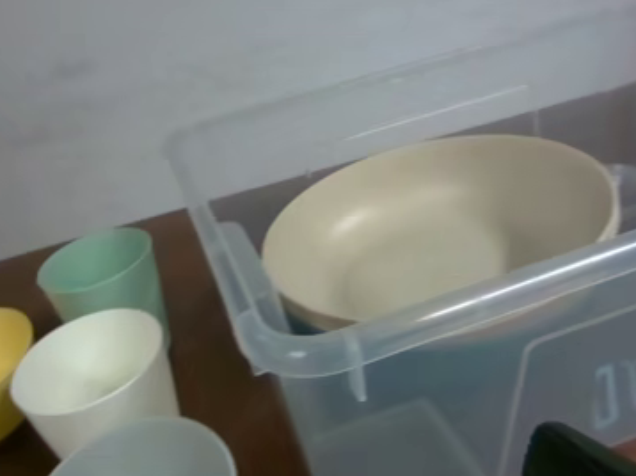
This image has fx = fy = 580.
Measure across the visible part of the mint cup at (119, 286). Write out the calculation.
Real size ≈ 6.8 cm
Endpoints: (48, 299), (158, 280)
Apparent size = √((158 - 48)² + (299 - 280)²) = 112 px
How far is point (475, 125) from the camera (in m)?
0.446
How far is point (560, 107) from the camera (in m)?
0.453
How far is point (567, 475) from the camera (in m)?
0.084
